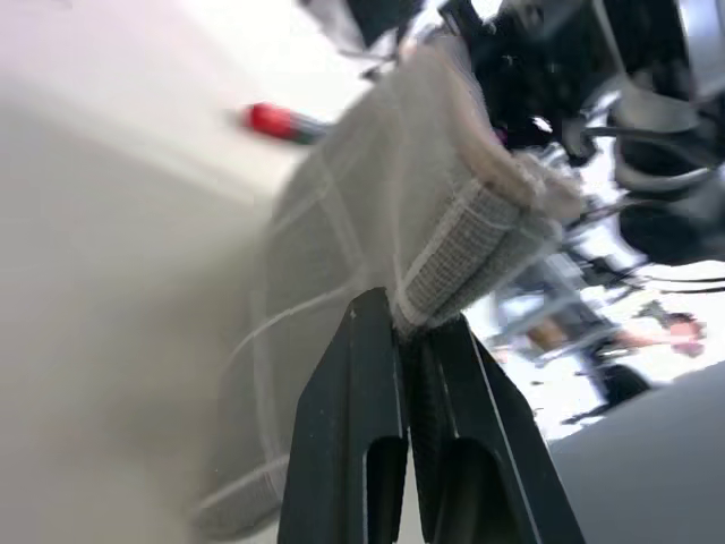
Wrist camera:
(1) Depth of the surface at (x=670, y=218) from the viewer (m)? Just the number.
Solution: 0.316
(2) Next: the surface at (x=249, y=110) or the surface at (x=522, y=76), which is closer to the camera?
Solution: surface at (x=522, y=76)
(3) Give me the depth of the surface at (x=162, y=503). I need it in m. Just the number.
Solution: 0.112
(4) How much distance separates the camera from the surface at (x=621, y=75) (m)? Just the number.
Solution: 0.193
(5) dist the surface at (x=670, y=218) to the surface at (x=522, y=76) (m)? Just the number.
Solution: 0.196
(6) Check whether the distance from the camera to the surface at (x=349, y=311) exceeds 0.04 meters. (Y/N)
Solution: Y
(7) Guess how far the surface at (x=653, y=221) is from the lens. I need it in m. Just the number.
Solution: 0.323
